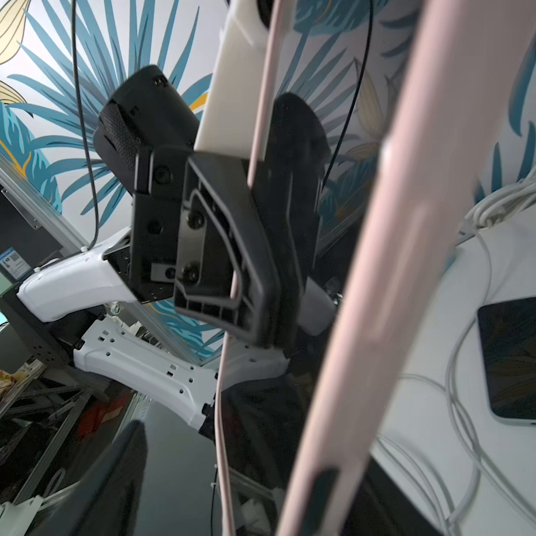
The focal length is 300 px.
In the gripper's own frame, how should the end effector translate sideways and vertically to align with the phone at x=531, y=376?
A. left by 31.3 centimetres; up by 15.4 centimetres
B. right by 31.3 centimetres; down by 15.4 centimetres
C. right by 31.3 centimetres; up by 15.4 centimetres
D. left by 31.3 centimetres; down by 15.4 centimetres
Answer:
B
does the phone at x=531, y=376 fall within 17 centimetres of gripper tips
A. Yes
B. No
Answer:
B
